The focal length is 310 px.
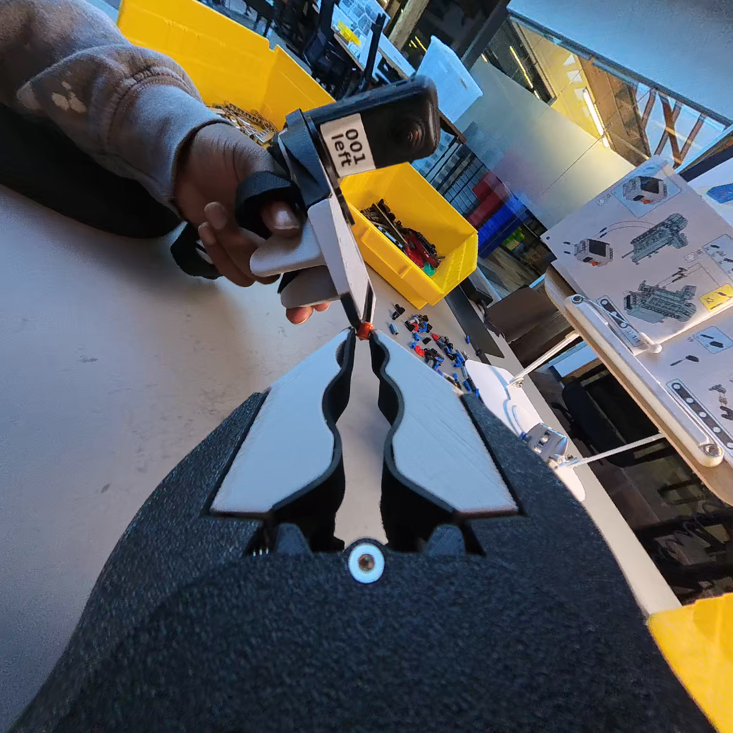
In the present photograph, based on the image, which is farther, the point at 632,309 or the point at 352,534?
the point at 632,309

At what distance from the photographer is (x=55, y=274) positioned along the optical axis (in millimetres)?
184

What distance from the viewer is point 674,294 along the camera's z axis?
0.321 meters

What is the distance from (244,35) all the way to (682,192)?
57.4 centimetres

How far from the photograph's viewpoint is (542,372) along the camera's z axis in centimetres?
335.8

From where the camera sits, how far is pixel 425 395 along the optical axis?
0.314 feet

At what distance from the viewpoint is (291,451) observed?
0.253 feet

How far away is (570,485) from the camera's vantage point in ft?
1.440

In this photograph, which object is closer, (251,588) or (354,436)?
(251,588)

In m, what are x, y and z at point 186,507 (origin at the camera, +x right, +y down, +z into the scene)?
(-0.037, 0.029, 0.064)

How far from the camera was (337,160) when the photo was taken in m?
0.234

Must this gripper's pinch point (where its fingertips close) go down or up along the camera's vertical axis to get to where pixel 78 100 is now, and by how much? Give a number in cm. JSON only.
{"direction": "up", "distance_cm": 15.7}

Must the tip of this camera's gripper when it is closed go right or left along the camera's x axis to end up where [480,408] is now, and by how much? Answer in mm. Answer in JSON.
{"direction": "right", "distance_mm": 34}

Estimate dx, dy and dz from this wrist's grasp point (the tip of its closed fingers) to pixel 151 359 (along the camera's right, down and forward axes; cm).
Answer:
(-13.2, 1.0, 3.7)

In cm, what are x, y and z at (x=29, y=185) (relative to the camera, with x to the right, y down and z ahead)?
(-21.7, -11.6, 19.8)

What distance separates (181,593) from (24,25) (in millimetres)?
335

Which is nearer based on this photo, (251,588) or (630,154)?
(251,588)

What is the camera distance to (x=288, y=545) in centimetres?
5.7

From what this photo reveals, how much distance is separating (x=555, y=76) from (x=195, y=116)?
19.748 feet

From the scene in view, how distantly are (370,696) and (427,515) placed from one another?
0.033 m

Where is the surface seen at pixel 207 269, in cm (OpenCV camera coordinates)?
(-12.1, -7.4, 23.5)

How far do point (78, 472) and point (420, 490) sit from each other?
0.162 meters

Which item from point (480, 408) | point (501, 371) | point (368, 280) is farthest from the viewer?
point (501, 371)

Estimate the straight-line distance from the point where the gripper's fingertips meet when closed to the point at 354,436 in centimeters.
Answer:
12.5

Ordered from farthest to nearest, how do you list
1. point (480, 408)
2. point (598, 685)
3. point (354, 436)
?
point (354, 436)
point (480, 408)
point (598, 685)

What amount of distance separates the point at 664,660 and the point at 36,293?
27.4 centimetres

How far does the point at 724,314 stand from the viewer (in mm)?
309
